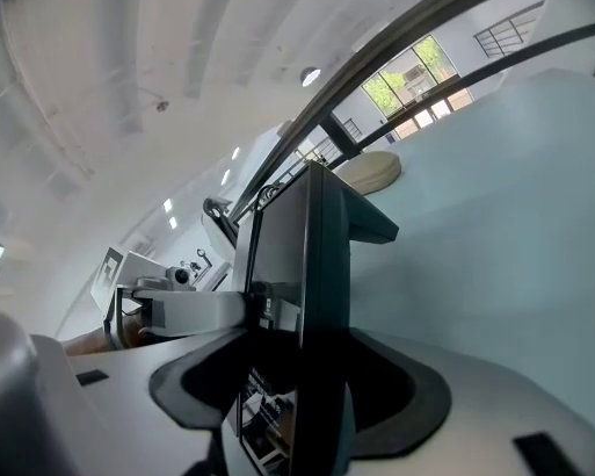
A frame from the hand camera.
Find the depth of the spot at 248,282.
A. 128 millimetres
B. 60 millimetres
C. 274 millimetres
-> A
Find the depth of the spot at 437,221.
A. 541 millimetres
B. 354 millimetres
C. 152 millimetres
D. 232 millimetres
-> C
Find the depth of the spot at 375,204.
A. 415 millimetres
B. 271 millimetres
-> B
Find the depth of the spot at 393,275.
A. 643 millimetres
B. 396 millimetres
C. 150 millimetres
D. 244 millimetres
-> C
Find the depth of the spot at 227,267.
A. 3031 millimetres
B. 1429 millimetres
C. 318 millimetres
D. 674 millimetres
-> B
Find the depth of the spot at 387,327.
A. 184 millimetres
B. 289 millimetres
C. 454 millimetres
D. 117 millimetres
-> D
